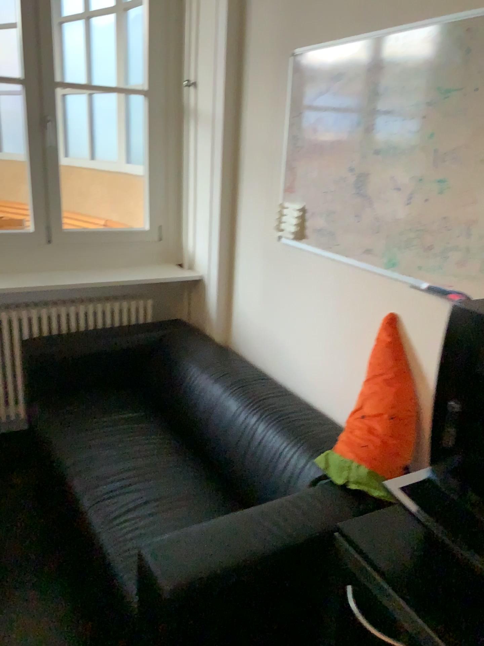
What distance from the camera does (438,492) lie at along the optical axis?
93 centimetres

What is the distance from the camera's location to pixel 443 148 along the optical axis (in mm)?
1425

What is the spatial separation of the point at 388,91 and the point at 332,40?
37 centimetres

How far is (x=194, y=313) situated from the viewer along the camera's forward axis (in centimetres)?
317

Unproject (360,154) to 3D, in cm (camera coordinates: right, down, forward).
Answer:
(39, -52, 173)

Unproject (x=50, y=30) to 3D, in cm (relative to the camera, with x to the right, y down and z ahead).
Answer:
(-91, -136, 256)

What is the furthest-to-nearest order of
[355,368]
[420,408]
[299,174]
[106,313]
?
[106,313] > [299,174] > [355,368] > [420,408]

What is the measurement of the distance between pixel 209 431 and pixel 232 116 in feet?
4.64

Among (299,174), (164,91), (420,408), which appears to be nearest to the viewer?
(420,408)

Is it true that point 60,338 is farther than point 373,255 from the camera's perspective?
Yes

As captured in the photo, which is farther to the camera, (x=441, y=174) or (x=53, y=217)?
(x=53, y=217)

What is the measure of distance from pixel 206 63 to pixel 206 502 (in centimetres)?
204

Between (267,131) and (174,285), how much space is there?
3.70 ft

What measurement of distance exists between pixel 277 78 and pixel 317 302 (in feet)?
3.03

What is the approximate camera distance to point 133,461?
201cm

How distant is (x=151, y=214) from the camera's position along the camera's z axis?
3561 millimetres

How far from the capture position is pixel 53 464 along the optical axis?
259cm

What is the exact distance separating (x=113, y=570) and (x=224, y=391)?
80 cm

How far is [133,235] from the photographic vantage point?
3078 mm

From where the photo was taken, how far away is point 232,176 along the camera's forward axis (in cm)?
251

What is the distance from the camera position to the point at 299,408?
1.98m

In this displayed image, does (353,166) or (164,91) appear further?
(164,91)

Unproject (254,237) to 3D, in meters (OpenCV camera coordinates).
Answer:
(0.06, -0.36, 2.45)
